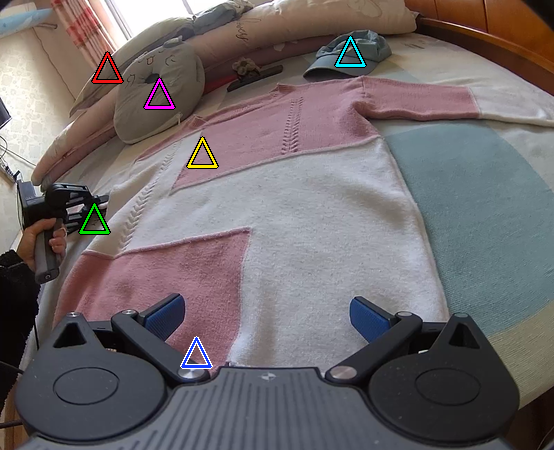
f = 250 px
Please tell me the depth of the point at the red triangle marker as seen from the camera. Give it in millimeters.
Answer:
718
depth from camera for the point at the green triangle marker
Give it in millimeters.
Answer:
420
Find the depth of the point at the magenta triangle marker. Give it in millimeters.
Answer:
569
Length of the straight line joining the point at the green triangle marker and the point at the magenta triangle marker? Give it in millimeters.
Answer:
384
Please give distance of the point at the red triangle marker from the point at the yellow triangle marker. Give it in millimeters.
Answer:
844
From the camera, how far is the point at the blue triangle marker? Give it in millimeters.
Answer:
175
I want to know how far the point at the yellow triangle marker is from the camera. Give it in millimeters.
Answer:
385
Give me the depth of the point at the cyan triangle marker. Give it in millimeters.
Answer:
425
